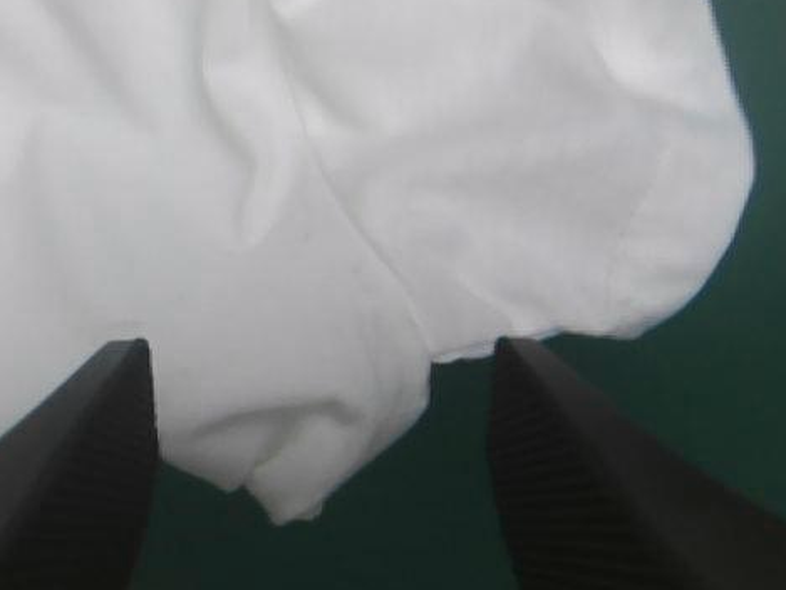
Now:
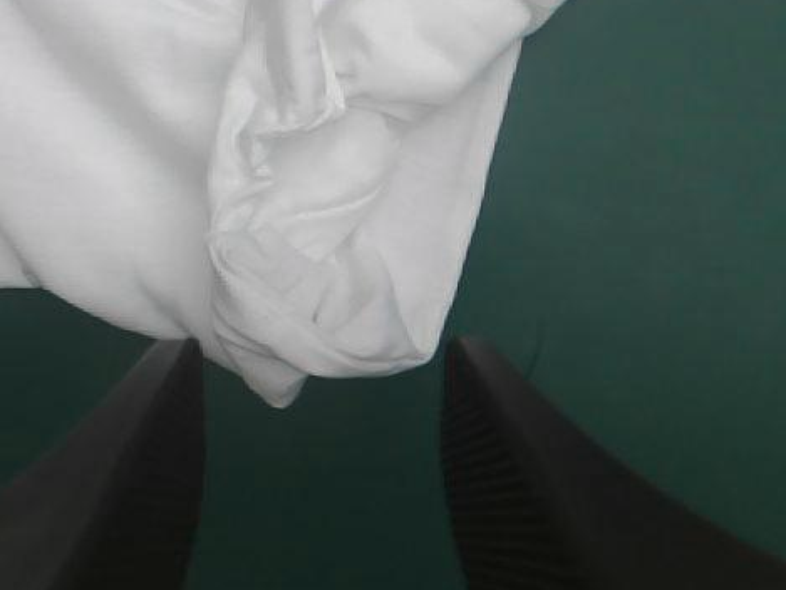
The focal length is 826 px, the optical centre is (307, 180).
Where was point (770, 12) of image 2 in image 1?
out of view
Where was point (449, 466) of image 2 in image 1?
on the gripper
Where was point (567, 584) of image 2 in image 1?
on the gripper
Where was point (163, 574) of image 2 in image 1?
on the gripper
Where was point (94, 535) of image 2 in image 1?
on the gripper
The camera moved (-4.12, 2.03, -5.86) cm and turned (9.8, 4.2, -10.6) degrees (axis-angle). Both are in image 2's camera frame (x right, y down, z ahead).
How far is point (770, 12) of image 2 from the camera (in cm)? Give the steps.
Same point in image 1: out of view, so can't triangulate
Depth ≈ 25.0 cm
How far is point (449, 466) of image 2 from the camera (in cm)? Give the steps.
Same point in image 1: it moves with the camera, so can't triangulate
Depth ≈ 11.5 cm
